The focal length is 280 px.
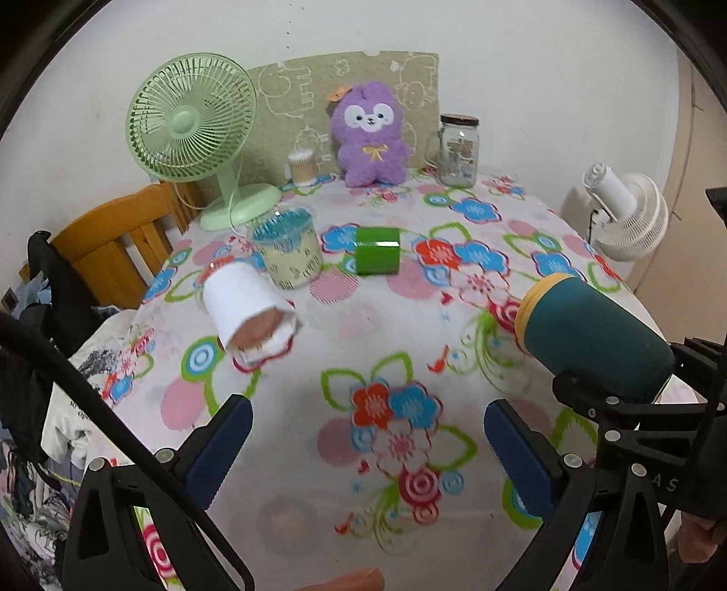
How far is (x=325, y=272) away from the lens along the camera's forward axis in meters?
0.320

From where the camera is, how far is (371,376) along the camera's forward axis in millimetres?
225

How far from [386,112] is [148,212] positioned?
23.13 inches

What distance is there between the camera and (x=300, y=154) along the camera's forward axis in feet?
1.594

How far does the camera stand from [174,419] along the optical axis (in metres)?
0.201

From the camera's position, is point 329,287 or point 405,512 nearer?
point 405,512

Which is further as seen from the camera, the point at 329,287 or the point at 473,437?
the point at 329,287

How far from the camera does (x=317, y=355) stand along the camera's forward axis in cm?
24.4

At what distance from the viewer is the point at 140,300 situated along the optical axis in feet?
2.204

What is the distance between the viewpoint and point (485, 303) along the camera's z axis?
27.0 cm

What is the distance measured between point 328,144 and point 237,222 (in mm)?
262

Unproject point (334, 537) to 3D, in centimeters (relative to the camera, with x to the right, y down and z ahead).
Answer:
(-2.1, 14.4, 14.0)

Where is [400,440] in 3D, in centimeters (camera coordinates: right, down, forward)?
(2.4, 8.8, 18.6)

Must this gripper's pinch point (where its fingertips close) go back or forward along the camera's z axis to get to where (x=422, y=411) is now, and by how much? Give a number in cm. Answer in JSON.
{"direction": "forward", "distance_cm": 7.0}

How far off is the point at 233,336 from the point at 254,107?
1.156 feet

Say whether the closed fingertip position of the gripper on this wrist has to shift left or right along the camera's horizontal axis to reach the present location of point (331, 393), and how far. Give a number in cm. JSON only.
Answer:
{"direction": "left", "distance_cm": 2.8}

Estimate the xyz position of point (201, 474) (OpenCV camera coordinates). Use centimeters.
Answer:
(-5.0, 4.7, 6.4)

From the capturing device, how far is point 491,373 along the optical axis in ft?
0.707

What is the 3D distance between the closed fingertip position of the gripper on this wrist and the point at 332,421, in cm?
8.6

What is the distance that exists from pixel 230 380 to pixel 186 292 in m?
0.181

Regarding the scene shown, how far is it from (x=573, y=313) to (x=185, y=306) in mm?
395

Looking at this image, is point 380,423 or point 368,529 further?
point 380,423

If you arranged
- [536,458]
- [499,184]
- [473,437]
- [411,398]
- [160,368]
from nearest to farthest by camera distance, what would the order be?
[536,458], [473,437], [411,398], [160,368], [499,184]

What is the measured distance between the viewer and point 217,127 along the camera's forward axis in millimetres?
291

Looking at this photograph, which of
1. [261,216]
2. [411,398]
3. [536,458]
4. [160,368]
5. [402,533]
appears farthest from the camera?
[261,216]

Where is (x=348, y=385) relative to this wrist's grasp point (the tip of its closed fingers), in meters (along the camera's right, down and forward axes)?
(-0.014, 0.021, 0.091)

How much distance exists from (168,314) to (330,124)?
0.480 metres
